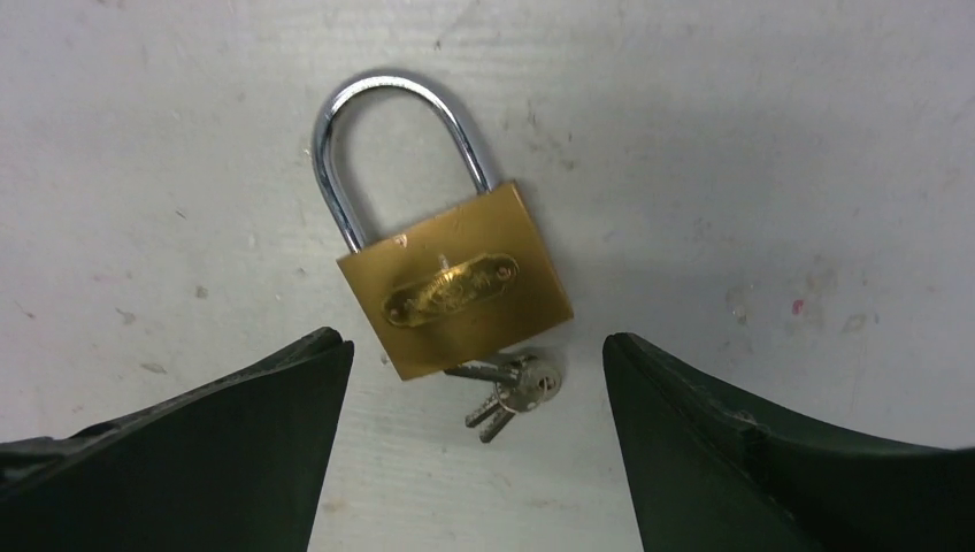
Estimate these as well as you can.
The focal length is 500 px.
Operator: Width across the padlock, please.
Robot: About 5.9 cm.
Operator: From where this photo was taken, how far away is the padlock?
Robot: The padlock sits about 16.6 cm away.
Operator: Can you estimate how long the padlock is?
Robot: Around 10.2 cm long.
